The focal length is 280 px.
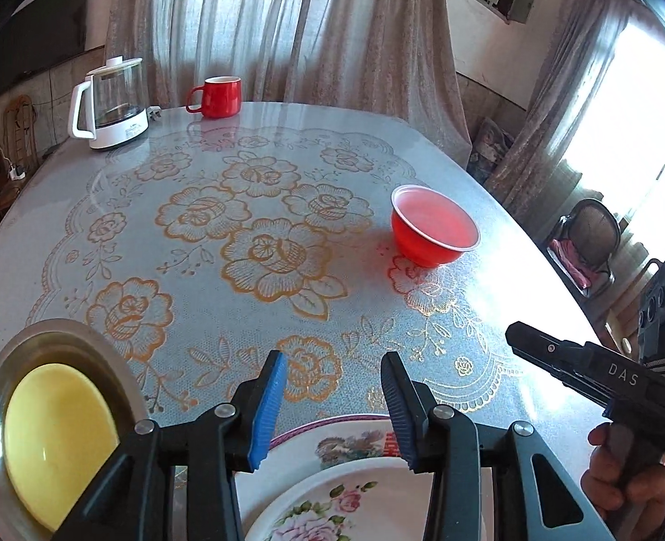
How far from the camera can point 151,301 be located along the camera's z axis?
0.206 meters

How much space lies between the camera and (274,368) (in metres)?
0.102

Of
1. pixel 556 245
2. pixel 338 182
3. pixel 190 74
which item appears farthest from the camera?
pixel 556 245

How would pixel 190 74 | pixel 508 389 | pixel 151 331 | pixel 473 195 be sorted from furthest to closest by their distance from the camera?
pixel 190 74, pixel 473 195, pixel 508 389, pixel 151 331

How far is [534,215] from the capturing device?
6.065 feet

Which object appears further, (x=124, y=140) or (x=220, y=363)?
(x=124, y=140)

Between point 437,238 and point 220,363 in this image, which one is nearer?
point 220,363

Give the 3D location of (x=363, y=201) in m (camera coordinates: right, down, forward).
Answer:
(0.043, -0.095, 0.374)

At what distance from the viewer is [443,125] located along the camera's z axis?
5.304 ft

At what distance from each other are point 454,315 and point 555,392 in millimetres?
174

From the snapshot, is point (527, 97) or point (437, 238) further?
point (527, 97)

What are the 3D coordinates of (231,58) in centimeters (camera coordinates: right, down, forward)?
(-57.3, -123.0, 117.5)

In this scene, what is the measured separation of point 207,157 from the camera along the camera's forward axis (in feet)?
1.244

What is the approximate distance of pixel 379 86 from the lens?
138.8cm

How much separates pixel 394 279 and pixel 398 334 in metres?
0.065

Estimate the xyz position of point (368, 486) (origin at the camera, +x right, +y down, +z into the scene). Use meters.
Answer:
(0.022, 0.131, 0.131)

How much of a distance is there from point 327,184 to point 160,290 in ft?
0.872

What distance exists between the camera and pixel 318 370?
0.668ft

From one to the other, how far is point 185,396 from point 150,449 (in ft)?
0.432

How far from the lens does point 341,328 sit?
234 millimetres

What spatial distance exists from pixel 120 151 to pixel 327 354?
503 millimetres

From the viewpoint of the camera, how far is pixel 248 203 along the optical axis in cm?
32.1

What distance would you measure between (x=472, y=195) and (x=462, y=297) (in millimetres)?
297
